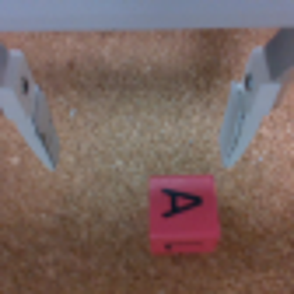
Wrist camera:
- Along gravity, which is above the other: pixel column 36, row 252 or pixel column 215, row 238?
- pixel column 215, row 238
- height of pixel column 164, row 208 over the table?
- about 1.4 inches
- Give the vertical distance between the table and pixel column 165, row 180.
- about 1.4 inches
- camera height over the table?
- about 8.4 inches
